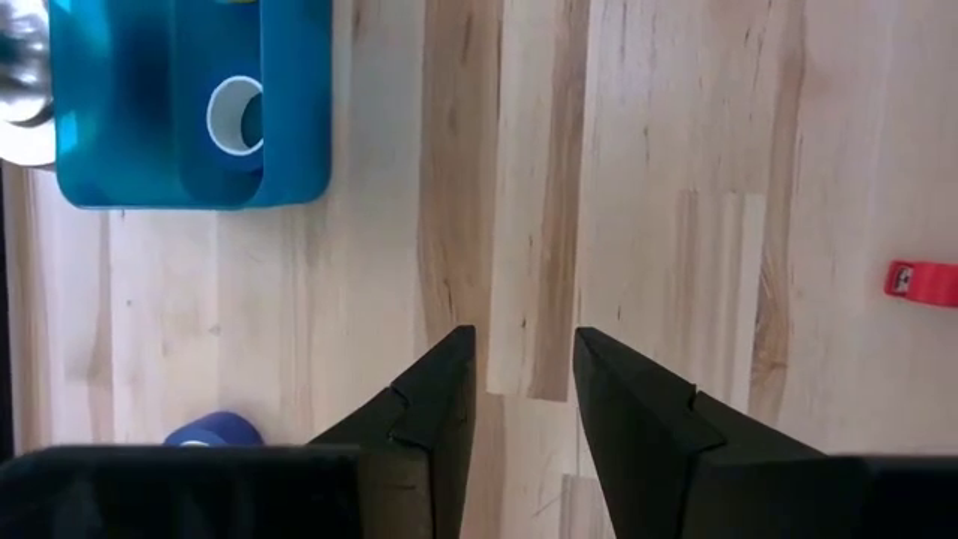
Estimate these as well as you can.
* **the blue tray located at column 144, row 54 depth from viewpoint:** 28.9 cm
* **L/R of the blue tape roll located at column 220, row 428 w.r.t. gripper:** left
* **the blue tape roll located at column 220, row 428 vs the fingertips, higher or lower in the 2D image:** lower
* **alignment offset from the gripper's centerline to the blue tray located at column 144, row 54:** 21.5 cm left / 8.1 cm up
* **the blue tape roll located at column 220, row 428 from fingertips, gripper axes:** 17.1 cm left / 13.5 cm down / 14.8 cm forward
